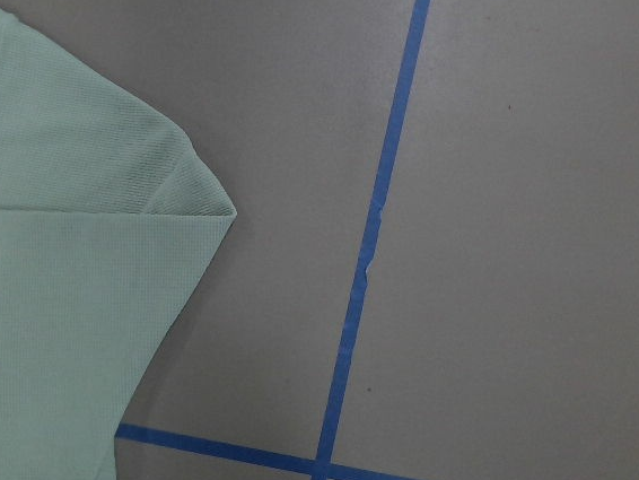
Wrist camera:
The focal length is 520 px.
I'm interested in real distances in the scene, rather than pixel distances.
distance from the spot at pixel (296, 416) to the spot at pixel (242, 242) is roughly 12 centimetres
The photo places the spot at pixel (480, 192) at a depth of 36 centimetres.
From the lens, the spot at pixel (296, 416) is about 34 centimetres away.
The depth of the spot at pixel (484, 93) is 36 centimetres.
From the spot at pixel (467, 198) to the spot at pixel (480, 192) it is 1 centimetre.
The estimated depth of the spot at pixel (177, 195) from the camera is 34 centimetres.
